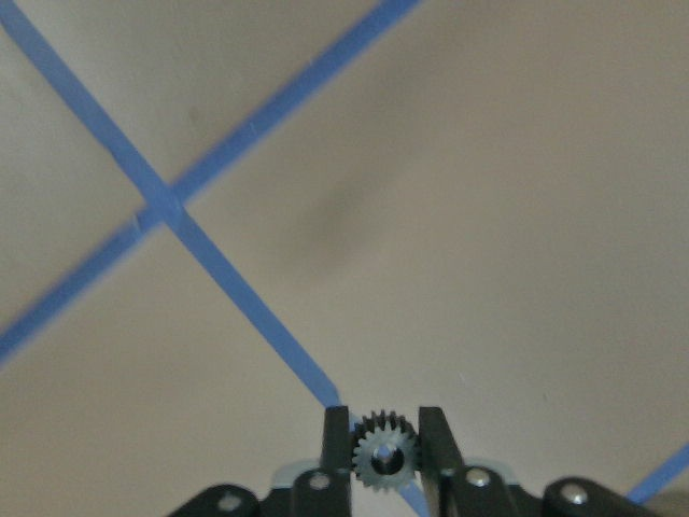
1. what depth is pixel (250, 63) at
about 210 mm
2. Depth estimate for pixel (452, 135), please.
about 220 mm
3. Estimate how far from the lens pixel (309, 410) is.
about 234 mm
4. Need depth of pixel (306, 228) from the camera.
about 222 mm
5. Tell me how far it is between pixel (309, 410) and pixel (452, 135).
about 142 mm
6. How far back from the lens is pixel (114, 325)?
about 223 mm
7. In this image, is pixel (483, 291) over 400 mm away from the camera? Reply YES or NO.
NO
